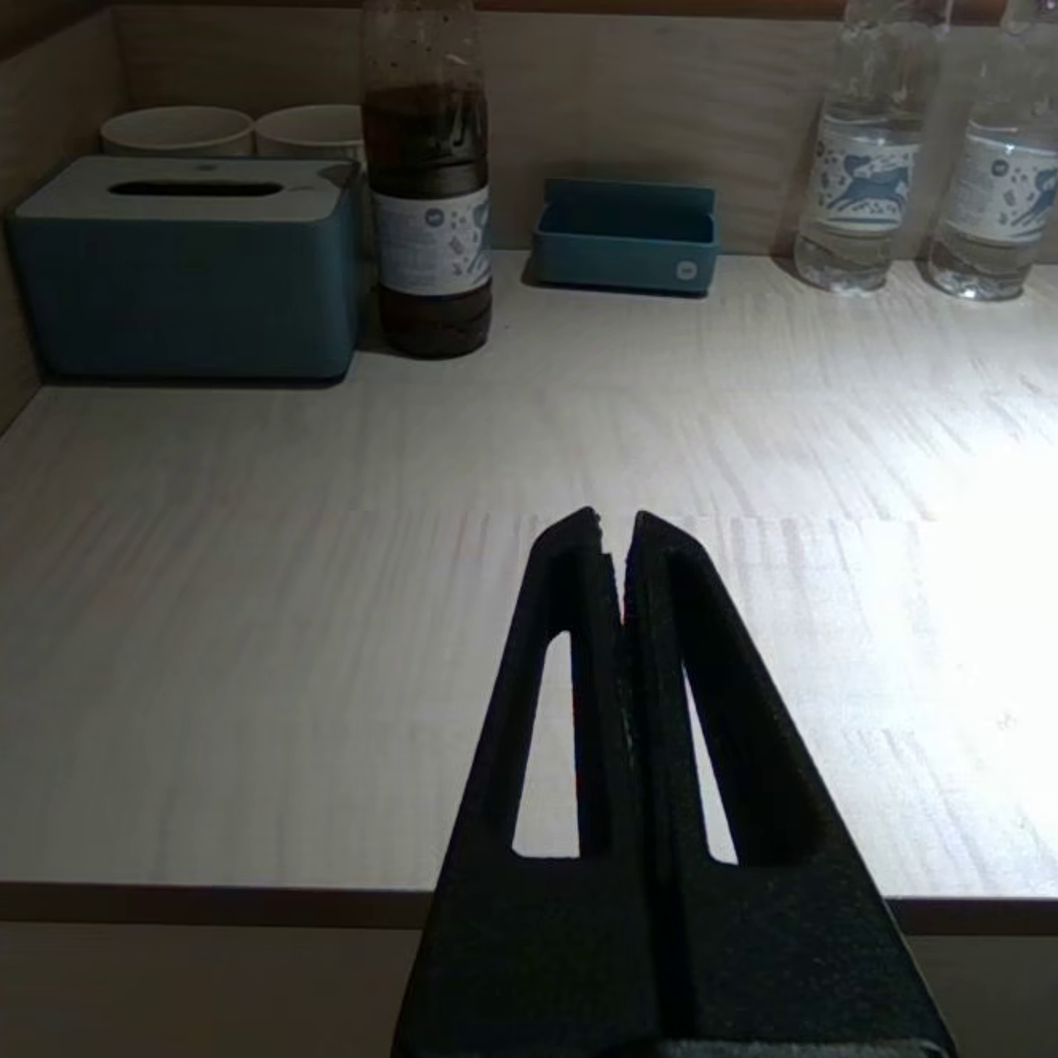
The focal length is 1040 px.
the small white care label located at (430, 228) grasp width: 5.7 centimeters
